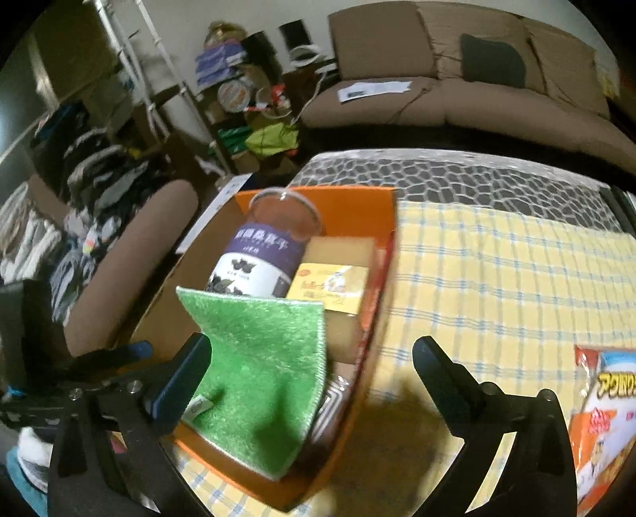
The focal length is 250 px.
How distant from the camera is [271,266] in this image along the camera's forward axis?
23.9 centimetres

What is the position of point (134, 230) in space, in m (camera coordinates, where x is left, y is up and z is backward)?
(0.566, 0.108, -0.624)

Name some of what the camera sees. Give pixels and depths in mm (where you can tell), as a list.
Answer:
- desk (497, 270): 238 mm
- snack bag (600, 417)

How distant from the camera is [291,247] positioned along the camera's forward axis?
0.260 m

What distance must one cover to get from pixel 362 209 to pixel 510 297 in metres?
0.209

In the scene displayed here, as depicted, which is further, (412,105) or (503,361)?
(412,105)

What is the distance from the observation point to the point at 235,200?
34.5 cm

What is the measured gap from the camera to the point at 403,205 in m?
0.351

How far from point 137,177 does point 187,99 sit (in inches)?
19.94

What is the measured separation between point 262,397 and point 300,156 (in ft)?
4.092

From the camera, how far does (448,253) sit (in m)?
0.275

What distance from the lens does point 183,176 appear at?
753 mm

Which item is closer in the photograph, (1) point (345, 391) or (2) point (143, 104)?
(1) point (345, 391)

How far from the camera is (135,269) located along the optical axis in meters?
0.599

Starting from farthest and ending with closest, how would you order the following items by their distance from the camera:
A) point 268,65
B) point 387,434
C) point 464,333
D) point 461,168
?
point 268,65
point 461,168
point 464,333
point 387,434

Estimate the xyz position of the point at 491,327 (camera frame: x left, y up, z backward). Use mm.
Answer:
(-191, -67, -203)

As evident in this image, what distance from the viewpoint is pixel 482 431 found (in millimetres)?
46

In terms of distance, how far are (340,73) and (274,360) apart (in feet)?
5.122
